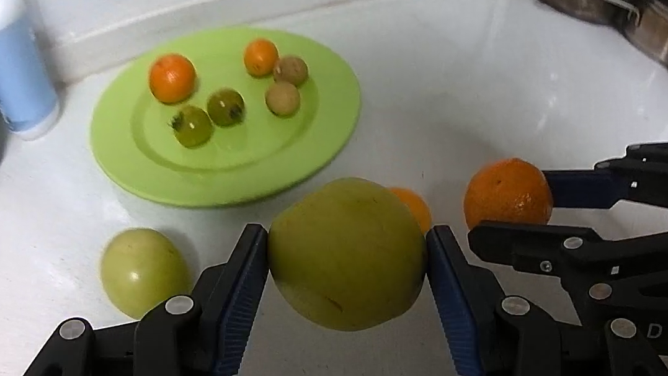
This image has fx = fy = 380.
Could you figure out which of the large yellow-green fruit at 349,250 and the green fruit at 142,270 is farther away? The green fruit
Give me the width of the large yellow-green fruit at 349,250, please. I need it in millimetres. 45 mm
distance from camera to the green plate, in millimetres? 259 mm
